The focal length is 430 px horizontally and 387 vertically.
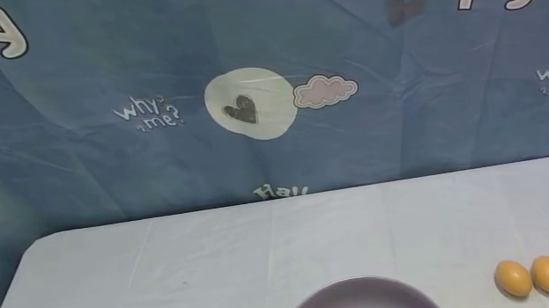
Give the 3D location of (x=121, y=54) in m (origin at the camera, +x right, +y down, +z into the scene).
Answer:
(-0.182, -0.134, 0.590)

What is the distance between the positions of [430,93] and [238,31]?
11.63 inches

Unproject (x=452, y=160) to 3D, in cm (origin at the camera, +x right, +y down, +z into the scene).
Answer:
(31.3, 1.1, 71.6)

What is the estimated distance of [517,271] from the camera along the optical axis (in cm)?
51.9

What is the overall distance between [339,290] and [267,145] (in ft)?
0.951

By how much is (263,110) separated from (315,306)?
1.000 ft

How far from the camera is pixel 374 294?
1.571ft

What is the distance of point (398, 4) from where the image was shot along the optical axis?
0.545 meters

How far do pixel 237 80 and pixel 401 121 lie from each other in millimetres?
264

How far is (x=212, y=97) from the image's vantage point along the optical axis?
613mm

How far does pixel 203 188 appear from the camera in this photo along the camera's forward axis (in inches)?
29.86

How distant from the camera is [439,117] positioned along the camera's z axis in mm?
661

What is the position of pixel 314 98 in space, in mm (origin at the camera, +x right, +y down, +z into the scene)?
(59, -89, 628)

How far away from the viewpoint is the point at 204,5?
0.521 meters

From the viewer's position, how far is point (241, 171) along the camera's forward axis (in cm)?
72.7

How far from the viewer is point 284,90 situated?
611mm
